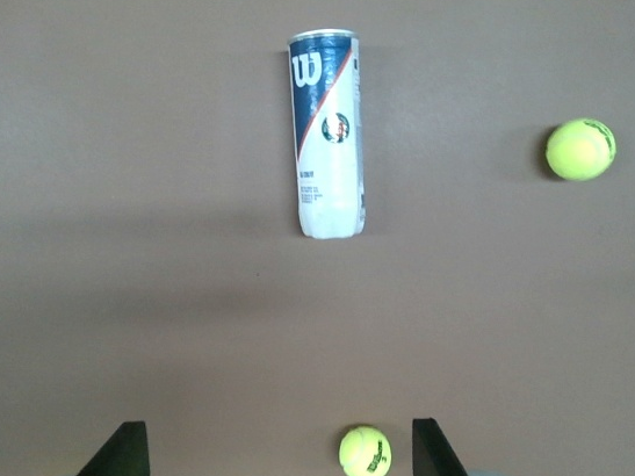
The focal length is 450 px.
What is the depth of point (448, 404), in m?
0.608
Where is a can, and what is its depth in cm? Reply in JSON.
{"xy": [324, 55], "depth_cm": 44.0}
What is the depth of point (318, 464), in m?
0.628
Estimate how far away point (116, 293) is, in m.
0.569
